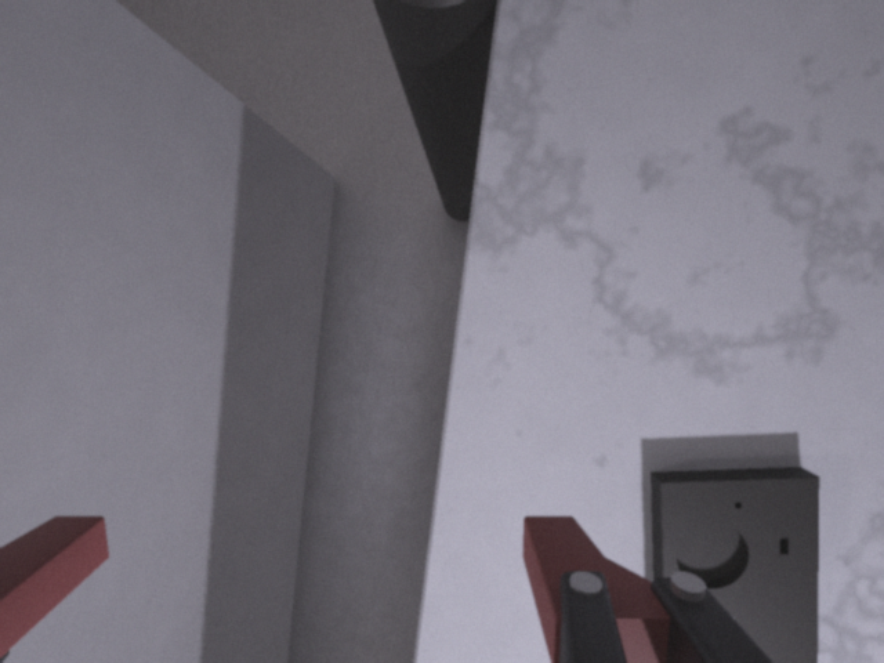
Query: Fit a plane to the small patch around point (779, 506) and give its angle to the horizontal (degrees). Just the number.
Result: 0
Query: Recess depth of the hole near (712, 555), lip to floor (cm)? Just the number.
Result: 0.7
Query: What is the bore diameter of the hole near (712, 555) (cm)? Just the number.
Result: 4.0
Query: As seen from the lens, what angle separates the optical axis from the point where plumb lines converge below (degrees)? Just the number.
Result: 6
